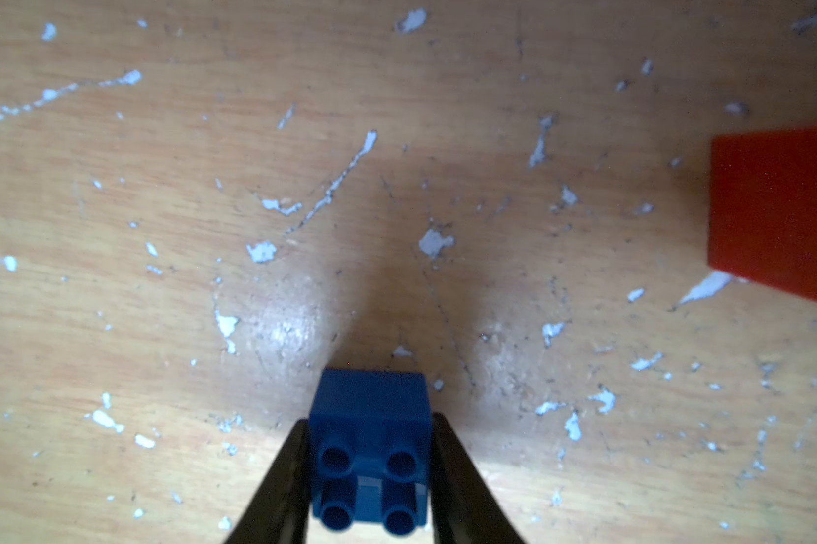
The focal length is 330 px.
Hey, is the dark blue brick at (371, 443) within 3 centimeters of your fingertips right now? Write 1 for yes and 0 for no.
1
